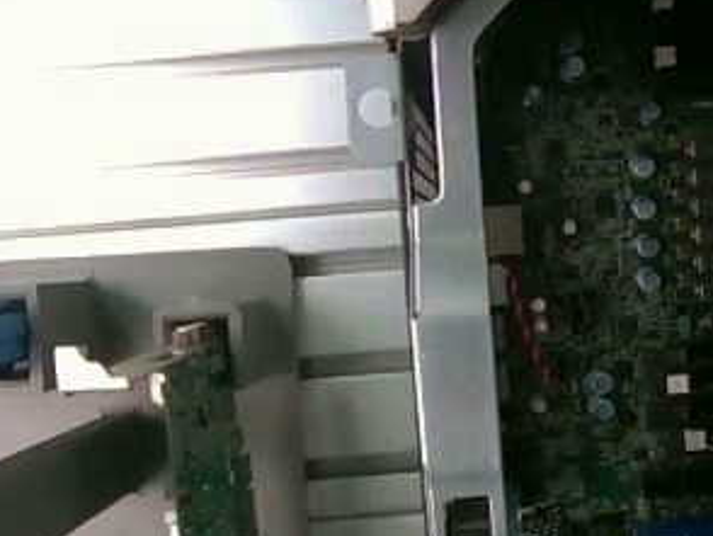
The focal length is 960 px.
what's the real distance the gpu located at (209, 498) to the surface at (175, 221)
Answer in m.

0.116 m.

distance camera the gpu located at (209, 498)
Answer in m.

0.322 m.

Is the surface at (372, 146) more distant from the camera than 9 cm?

Yes.

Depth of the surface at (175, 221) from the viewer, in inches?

15.2 in.

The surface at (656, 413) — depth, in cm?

33.9 cm.

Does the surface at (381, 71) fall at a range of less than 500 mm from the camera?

Yes.

